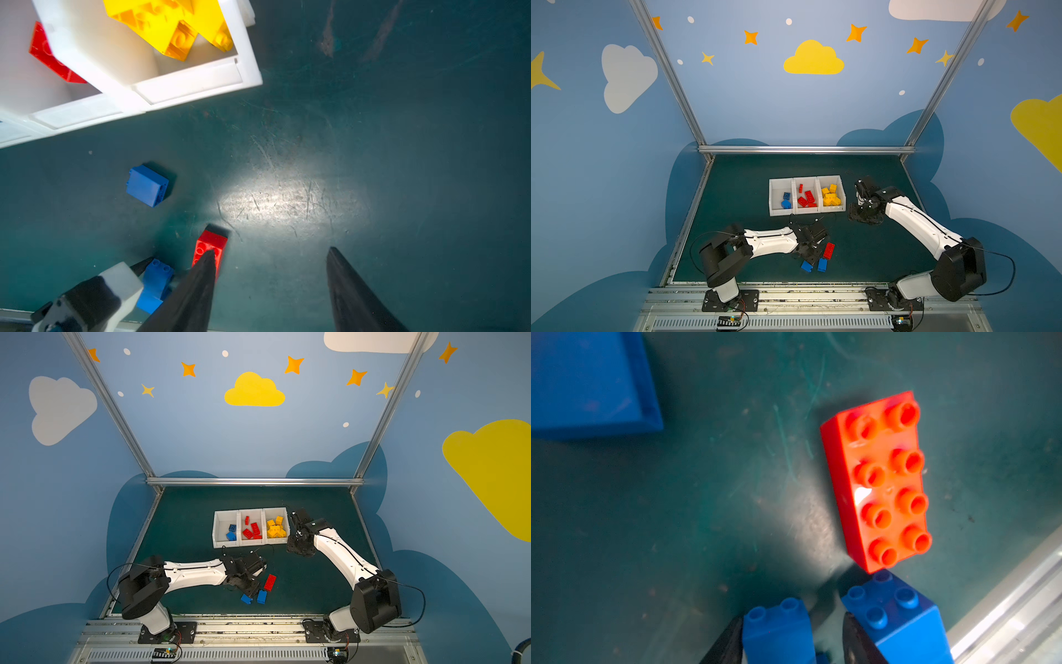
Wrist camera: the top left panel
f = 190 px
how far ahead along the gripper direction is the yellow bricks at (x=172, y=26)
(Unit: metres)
0.115 m.
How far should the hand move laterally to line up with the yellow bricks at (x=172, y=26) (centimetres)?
Left 7.2 cm.
